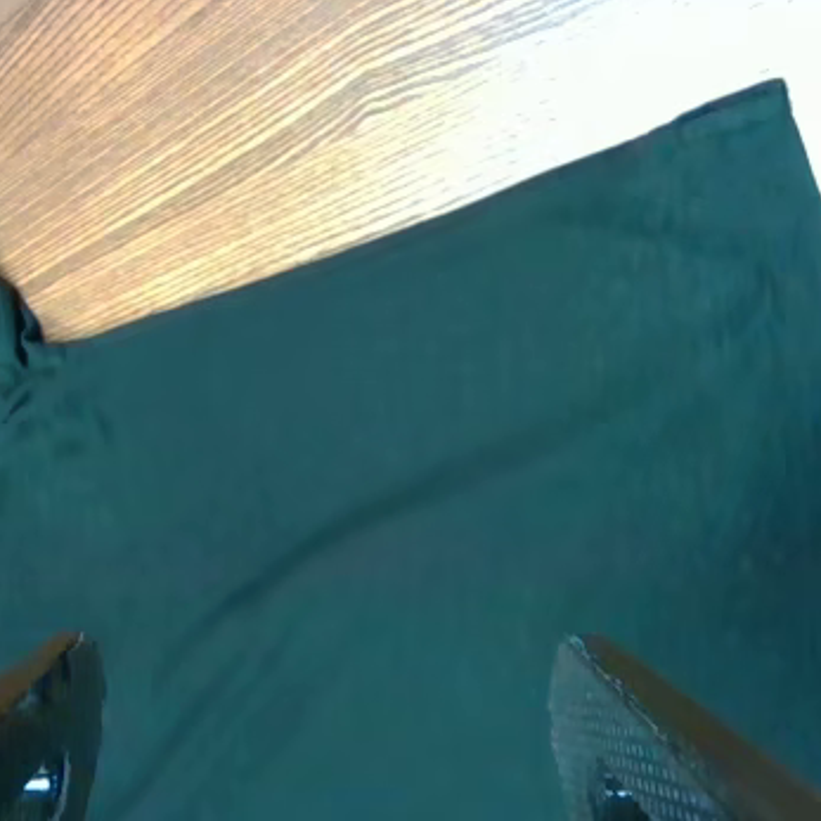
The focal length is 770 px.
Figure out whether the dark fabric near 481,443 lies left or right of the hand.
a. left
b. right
b
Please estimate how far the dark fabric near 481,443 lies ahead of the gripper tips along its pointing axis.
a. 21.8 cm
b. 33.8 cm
a
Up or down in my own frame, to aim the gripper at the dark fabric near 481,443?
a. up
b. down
b
